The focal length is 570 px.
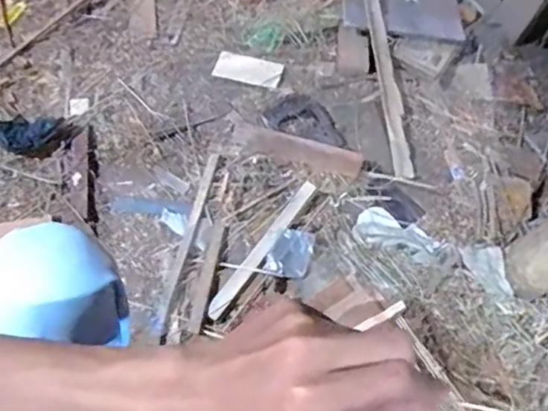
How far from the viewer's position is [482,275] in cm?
84.9

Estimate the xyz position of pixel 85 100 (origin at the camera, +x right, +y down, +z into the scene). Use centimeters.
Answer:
(-32.3, -18.0, 98.1)

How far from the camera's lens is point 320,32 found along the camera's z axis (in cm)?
107.9

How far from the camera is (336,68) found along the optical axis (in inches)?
42.14

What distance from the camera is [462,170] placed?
38.68 inches

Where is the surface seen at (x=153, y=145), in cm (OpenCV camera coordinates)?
(-20.6, -10.2, 97.3)

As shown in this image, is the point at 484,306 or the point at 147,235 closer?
the point at 484,306

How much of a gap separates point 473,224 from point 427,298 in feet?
0.599

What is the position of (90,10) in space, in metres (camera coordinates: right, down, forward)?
(-0.351, -0.373, 1.091)

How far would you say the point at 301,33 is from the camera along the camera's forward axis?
3.529 feet

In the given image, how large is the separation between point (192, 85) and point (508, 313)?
64.1 centimetres

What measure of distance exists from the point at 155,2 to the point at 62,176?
411 mm

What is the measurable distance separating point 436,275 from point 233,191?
0.341 metres

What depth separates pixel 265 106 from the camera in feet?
3.293

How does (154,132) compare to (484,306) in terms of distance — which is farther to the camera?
(154,132)

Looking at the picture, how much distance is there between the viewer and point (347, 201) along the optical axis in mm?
932

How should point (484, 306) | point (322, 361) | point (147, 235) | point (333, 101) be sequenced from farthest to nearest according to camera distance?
point (333, 101), point (147, 235), point (484, 306), point (322, 361)

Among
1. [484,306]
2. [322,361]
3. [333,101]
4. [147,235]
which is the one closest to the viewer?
[322,361]

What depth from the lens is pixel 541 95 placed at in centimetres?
105.0

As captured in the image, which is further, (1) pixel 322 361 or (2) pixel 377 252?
(2) pixel 377 252

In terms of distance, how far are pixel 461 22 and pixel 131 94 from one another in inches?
25.43

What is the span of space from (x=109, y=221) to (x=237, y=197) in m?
0.210

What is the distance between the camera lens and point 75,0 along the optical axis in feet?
3.578
